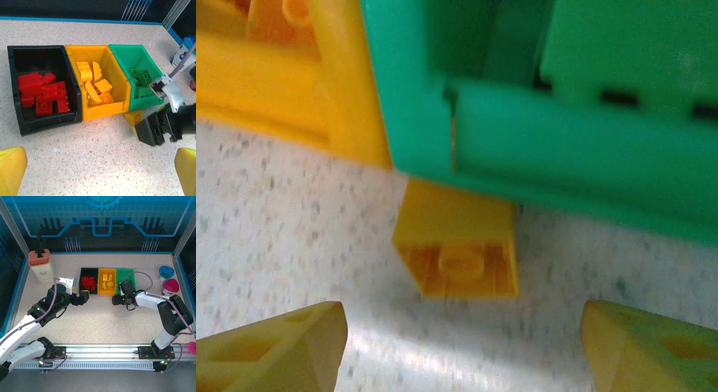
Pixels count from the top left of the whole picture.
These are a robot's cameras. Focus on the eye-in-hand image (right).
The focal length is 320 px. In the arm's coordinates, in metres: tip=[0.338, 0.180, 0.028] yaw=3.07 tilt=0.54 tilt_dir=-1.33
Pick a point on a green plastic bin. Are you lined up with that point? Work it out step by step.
Green plastic bin: pixel (563, 155)
Where the gripper would land: (471, 302)
Gap right in the picture: about 0.025 m
Gap up in the picture: about 0.042 m
Picture right, in the arm's axes = (cos(yaw), sin(yaw)) = (cos(3.07), sin(3.07)) = (-0.997, 0.072)
Picture up, in the arm's axes = (-sin(yaw), cos(yaw)) = (-0.072, -0.997)
Move = gap right * picture right + gap up * picture up = 0.025 * (-0.997, 0.072) + 0.042 * (-0.072, -0.997) = (-0.028, -0.040) m
Target = tip + move = (0.338, 0.180) + (-0.028, -0.040) = (0.310, 0.140) m
Distance to move = sqrt((-0.028)^2 + (-0.040)^2) = 0.049 m
Lined up (within 0.02 m)? 0.049 >= 0.02, so no
